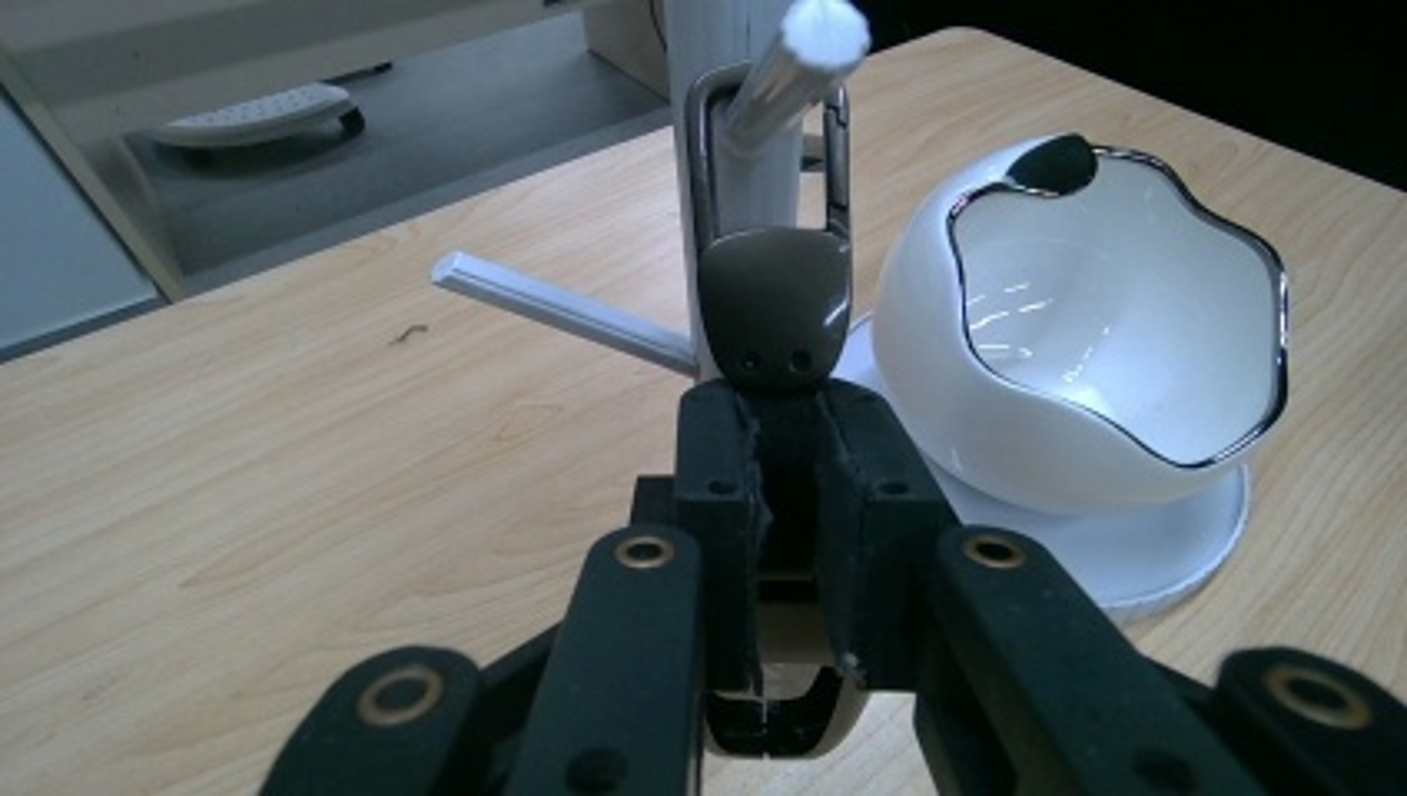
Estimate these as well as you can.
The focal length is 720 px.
The bowl less wide than 9 centimetres? Answer yes or no.
=> No
How far away from the viewer does the bowl sit? (in centimetres)
=> Roughly 29.0 centimetres from the viewpoint.
